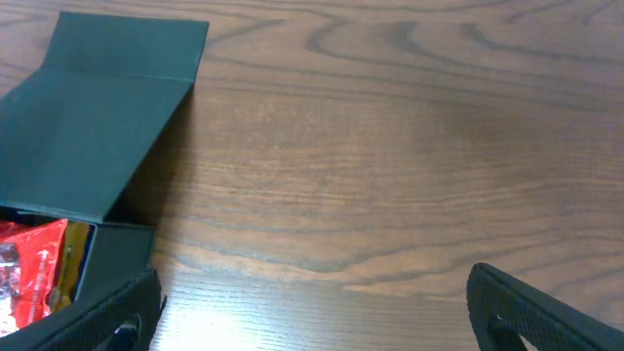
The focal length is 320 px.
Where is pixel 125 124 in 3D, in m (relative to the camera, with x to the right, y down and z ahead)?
(-0.185, -0.050, 0.317)

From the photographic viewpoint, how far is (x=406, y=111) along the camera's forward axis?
1.073 ft

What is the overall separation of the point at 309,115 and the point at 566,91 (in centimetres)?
26.0

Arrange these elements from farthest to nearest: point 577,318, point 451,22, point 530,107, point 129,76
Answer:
point 129,76, point 451,22, point 530,107, point 577,318

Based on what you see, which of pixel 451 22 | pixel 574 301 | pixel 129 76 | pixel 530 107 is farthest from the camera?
pixel 129 76

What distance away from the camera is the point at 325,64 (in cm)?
34.7

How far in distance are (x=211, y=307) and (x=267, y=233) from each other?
0.090 metres

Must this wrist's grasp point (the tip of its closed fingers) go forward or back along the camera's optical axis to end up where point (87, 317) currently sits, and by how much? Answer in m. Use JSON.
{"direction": "back", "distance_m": 0.026}

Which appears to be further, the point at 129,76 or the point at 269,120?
the point at 129,76

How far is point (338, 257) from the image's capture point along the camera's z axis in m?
0.304

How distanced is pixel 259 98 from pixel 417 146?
17.5 cm

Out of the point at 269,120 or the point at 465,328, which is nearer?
the point at 465,328

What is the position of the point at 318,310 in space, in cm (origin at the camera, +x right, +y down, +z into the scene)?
(0.9, 12.8, 29.6)

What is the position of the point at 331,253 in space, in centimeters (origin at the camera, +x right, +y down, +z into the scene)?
(2.1, 7.7, 30.6)

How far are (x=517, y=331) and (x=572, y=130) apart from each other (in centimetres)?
32.6

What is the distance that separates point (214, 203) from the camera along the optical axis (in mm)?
328

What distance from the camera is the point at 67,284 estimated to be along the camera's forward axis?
0.895ft

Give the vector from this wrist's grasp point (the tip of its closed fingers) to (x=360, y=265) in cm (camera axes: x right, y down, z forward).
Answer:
(4.9, 5.2, 20.6)

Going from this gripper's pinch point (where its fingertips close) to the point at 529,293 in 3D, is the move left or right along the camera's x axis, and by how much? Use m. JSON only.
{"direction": "right", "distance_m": 0.051}

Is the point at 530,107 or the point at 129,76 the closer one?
the point at 530,107

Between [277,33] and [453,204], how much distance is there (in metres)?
0.265

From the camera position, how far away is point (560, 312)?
6.5 centimetres

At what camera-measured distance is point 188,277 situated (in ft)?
1.035

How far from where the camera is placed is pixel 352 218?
0.310 m

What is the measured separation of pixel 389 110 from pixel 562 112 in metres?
0.168

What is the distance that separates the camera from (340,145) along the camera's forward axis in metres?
0.327

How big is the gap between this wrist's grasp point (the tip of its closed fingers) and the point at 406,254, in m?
0.227
